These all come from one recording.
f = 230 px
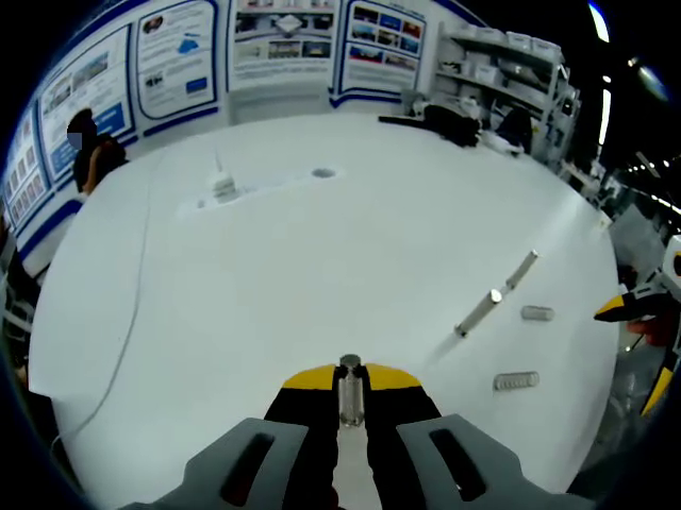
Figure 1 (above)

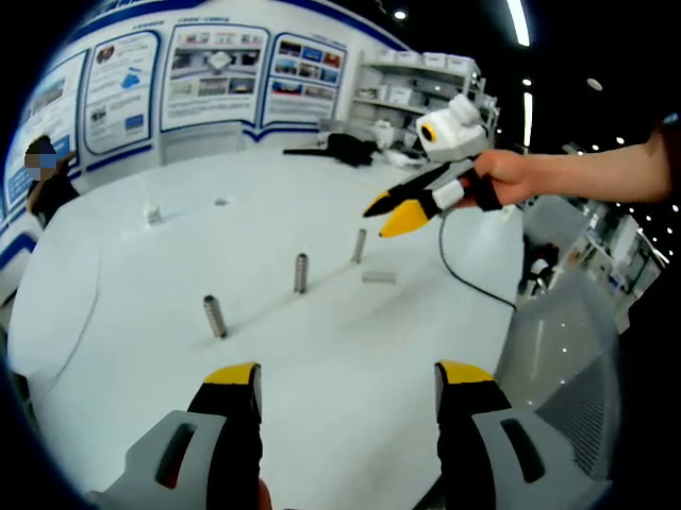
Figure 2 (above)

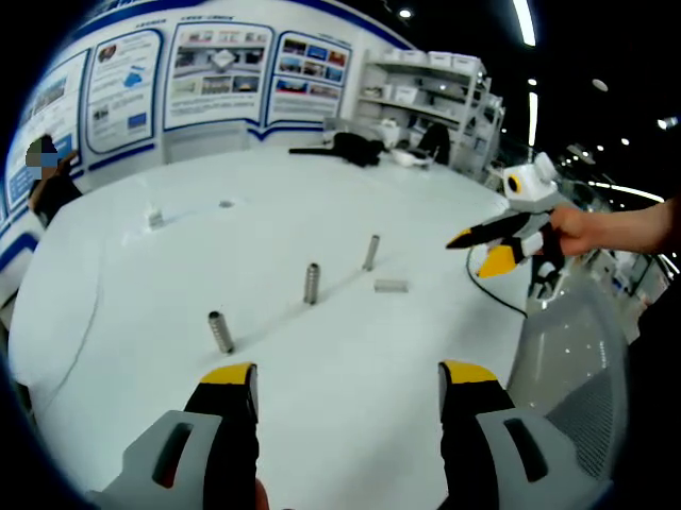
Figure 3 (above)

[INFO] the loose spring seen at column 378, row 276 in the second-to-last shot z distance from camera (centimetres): 33
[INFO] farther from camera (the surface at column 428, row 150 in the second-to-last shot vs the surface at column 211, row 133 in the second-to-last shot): surface at column 211, row 133 in the second-to-last shot
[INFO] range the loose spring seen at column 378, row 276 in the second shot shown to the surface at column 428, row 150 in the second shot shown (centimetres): 20
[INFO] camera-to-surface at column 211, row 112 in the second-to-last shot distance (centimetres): 142
